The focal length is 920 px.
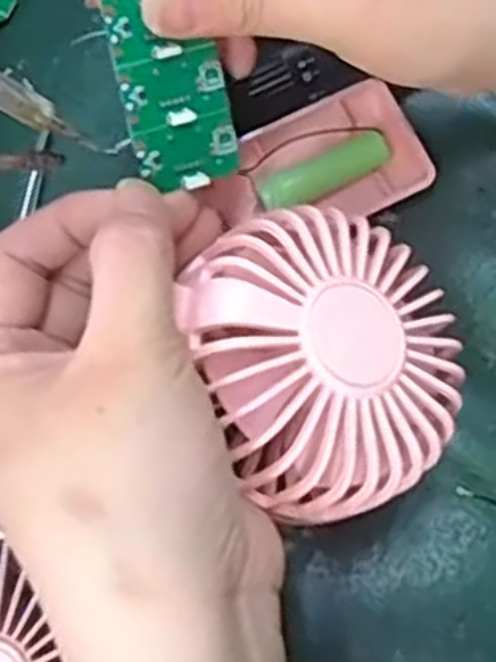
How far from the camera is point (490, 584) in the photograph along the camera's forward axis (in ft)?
1.01

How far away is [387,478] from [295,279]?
60 mm

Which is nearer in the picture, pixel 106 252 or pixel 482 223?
pixel 106 252

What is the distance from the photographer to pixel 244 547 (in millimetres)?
236

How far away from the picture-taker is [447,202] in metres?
0.33

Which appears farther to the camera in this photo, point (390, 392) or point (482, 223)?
point (482, 223)

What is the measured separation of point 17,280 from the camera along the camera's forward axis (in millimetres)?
259

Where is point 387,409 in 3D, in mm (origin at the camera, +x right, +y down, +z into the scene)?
(38, 20, 262)

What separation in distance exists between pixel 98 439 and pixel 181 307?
54mm

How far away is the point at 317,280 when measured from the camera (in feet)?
0.86

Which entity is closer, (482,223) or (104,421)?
(104,421)

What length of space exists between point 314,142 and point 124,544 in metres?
0.16

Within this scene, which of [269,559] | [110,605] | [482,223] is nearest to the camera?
[110,605]

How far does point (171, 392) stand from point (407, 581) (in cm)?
13.0

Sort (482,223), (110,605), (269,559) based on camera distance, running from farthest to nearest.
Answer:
(482,223), (269,559), (110,605)

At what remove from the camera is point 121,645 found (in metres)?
0.21

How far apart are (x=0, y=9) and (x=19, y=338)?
0.537 ft

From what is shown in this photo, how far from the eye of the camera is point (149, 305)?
0.23m

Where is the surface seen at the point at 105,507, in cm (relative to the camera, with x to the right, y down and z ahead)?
(-3.2, 3.8, 21.5)

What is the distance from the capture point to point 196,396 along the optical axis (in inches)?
9.23

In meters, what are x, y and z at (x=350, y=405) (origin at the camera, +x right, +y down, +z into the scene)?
(0.028, 0.019, 0.258)

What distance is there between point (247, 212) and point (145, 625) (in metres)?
0.16

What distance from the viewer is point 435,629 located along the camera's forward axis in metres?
0.31
